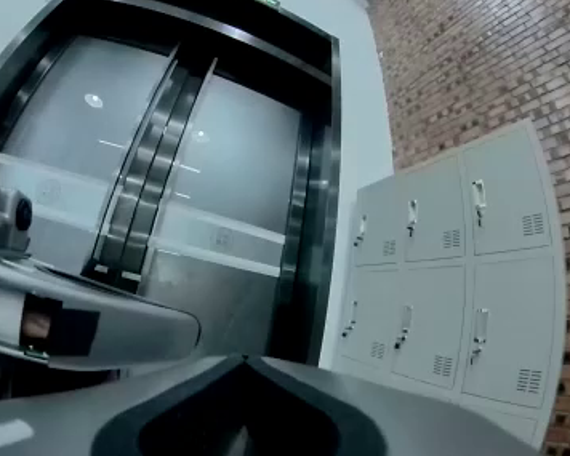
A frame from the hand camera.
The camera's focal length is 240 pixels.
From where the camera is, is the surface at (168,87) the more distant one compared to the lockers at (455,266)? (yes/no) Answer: Yes.
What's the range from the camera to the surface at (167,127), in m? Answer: 1.145 m.
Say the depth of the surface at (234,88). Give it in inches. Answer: 56.5 in.
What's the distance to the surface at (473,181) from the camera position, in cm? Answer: 81.0 cm.
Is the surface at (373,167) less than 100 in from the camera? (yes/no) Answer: Yes.
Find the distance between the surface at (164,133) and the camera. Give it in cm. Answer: 113.1 cm.
